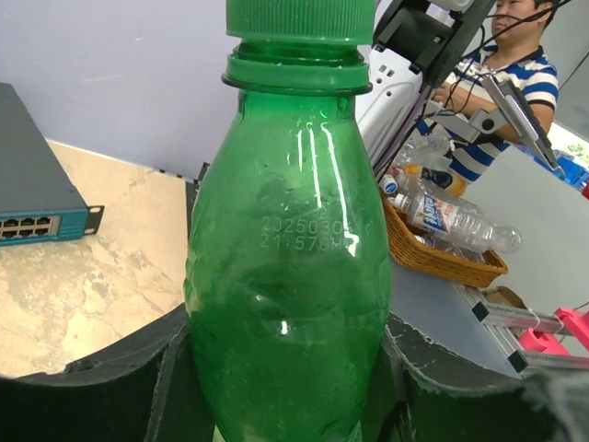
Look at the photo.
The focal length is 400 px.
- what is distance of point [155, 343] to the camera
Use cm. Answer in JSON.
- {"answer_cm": 8.8}
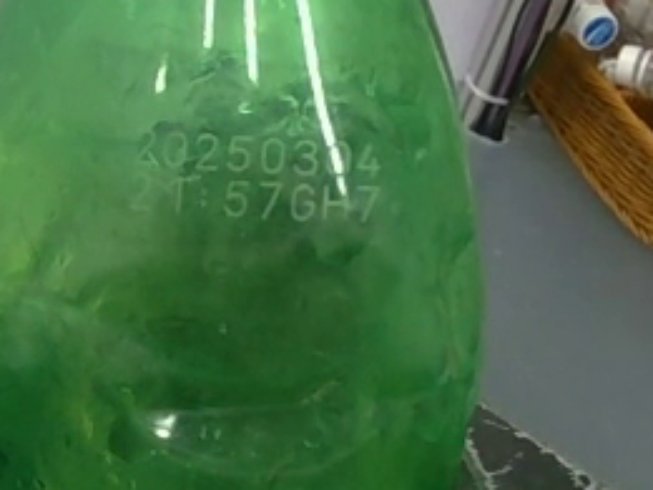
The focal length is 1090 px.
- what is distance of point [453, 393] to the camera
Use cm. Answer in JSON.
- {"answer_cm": 9.5}
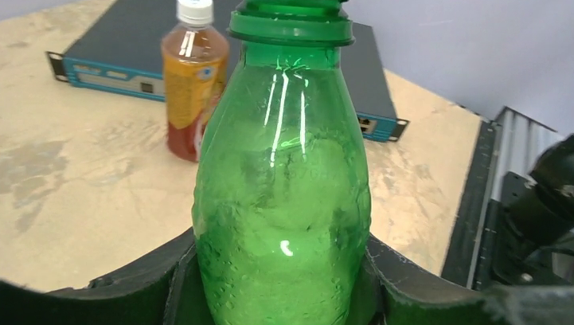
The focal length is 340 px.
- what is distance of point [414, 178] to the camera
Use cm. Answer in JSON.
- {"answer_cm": 47.1}
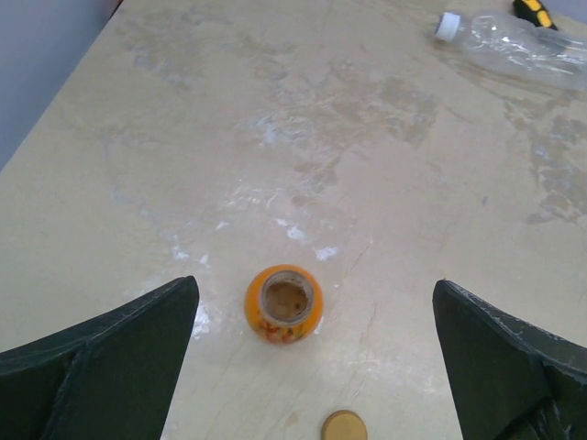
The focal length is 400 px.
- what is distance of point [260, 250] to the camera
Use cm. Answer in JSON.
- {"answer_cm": 39.9}
